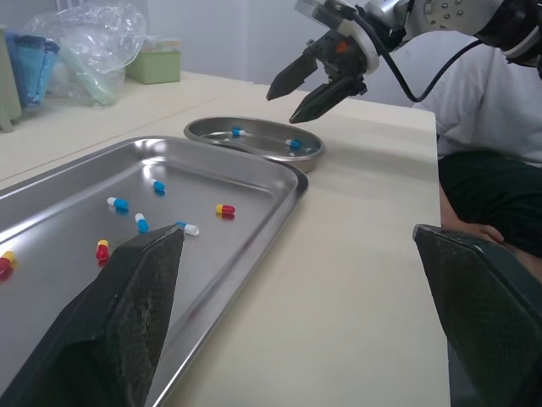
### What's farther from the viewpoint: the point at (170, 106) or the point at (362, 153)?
the point at (170, 106)

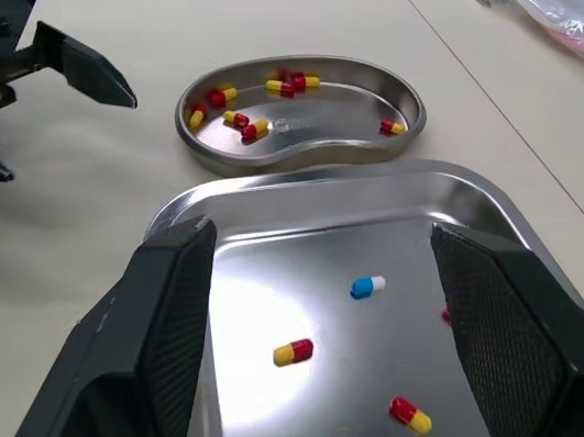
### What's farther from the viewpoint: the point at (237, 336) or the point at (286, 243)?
the point at (286, 243)

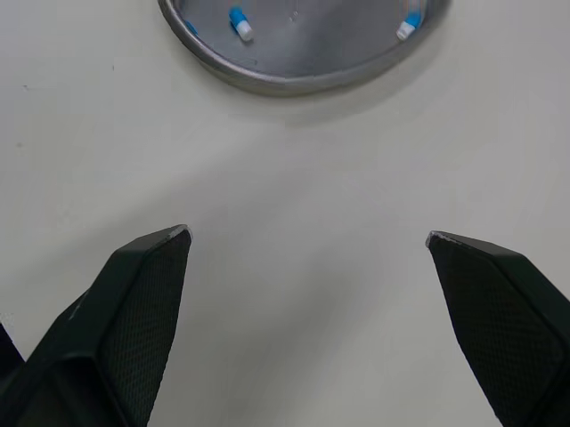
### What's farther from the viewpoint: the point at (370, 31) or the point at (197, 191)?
the point at (370, 31)

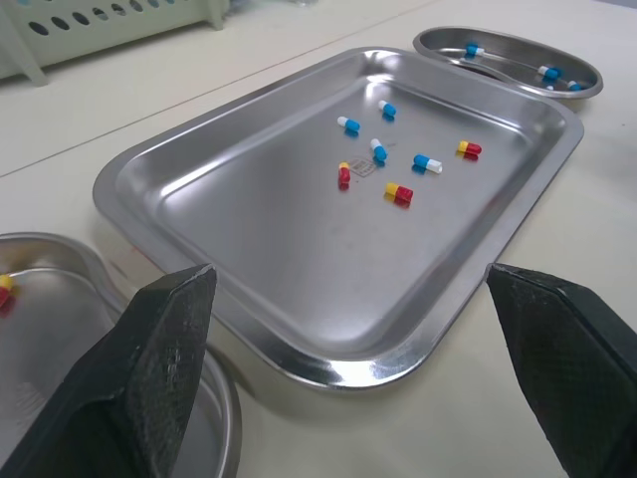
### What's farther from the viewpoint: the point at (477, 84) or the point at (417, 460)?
the point at (477, 84)

